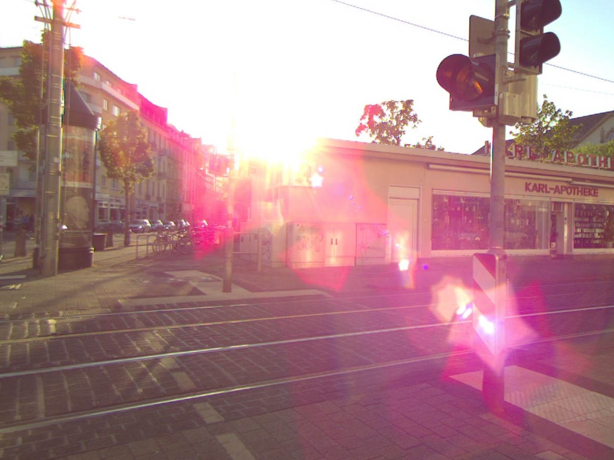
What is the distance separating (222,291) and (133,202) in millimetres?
74102

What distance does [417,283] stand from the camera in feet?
38.5

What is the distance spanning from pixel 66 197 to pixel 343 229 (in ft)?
26.7

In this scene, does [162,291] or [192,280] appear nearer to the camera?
[162,291]

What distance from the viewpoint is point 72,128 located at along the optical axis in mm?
15522

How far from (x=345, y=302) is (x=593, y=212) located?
216 feet

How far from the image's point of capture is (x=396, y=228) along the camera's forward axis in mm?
18163

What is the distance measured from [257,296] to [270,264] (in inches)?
236

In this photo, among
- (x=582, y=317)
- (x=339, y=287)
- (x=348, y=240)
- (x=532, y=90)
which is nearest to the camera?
(x=532, y=90)

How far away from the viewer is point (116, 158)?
3023 cm

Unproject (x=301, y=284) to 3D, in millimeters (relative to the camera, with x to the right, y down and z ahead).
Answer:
(-89, 1168, 11631)

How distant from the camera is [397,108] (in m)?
35.6

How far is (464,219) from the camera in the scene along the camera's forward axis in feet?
66.6

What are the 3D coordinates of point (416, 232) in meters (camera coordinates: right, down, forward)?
(4.04, 0.10, 18.34)

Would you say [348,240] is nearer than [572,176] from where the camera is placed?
Yes

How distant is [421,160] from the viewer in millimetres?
18310

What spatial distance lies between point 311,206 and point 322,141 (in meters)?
2.06

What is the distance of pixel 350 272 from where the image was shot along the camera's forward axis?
1404cm

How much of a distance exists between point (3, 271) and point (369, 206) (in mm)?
10509

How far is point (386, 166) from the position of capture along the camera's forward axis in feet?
58.0

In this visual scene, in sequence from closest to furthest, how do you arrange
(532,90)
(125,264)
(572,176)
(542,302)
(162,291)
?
(532,90), (542,302), (162,291), (125,264), (572,176)

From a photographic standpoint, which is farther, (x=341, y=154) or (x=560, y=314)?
(x=341, y=154)

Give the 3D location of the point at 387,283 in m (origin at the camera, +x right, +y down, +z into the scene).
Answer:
(1.86, 1.16, 11.43)
